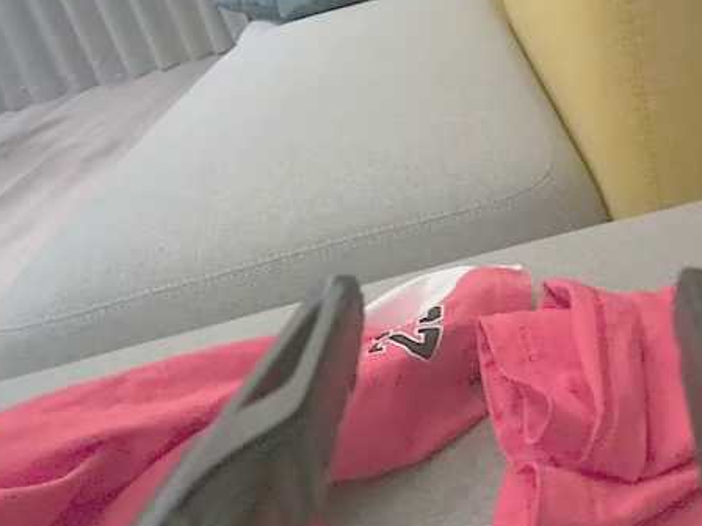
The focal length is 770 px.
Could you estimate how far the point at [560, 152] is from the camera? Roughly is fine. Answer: Approximately 68 centimetres
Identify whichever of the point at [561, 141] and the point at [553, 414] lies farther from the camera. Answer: The point at [561, 141]
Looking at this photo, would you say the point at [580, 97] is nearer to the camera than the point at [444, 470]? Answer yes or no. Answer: No
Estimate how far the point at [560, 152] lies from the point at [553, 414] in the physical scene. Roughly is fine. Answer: Approximately 50 centimetres
